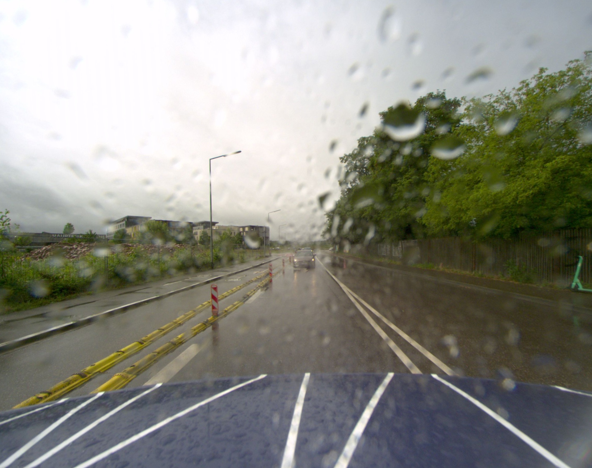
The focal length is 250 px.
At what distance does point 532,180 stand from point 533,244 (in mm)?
3452

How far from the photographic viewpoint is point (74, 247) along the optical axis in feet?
81.7

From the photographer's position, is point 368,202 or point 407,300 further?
point 368,202

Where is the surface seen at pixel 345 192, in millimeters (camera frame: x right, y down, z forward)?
(6310, -5083, 31168)

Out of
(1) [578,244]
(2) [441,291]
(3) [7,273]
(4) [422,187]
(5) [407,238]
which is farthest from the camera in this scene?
(5) [407,238]

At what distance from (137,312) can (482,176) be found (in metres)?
13.2

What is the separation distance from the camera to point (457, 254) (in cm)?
1375

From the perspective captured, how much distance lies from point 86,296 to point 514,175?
15168 millimetres

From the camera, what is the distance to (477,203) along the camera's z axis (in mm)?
8924

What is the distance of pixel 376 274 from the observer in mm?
28561

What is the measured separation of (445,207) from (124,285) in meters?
14.3

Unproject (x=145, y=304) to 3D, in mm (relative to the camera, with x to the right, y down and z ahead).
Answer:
(-4618, 2200, 7805)

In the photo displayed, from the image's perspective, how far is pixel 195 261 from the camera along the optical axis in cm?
1724

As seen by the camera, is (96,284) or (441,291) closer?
(96,284)

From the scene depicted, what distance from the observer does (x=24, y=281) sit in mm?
7550

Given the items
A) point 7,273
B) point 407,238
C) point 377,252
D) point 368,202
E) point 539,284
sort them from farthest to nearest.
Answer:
point 377,252
point 407,238
point 368,202
point 539,284
point 7,273

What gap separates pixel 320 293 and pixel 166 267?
986cm

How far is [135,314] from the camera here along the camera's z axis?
22.6 ft

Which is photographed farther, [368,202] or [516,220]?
[368,202]

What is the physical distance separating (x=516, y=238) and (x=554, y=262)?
1.69 metres

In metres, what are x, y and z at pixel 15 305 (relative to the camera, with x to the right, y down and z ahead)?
(-7.58, 1.96, 7.01)

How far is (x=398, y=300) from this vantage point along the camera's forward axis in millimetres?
7698

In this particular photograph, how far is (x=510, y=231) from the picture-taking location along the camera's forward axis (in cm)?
1019
